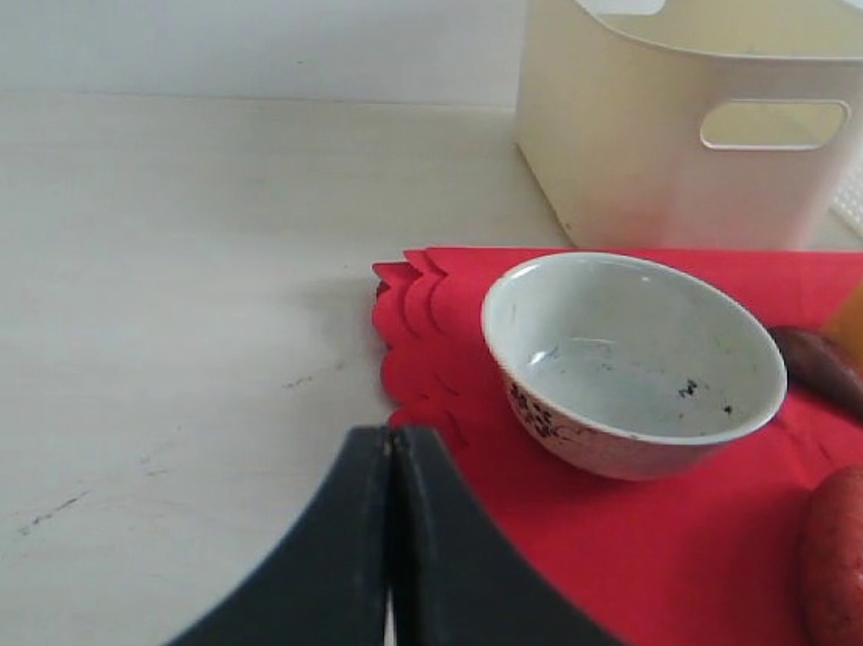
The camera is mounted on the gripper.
### Nudging the red sausage sideways with fingers on its left side in the camera's view: away from the gripper or toward the gripper?
away from the gripper

### Which side should I shove the red sausage from, right or left, so it slides out of the frame across the more distant side edge?
right

